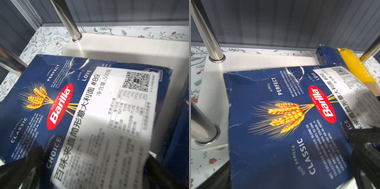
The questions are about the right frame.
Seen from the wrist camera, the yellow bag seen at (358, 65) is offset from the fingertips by 0.201 m to the right.
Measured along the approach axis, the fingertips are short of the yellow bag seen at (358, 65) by 0.287 m.
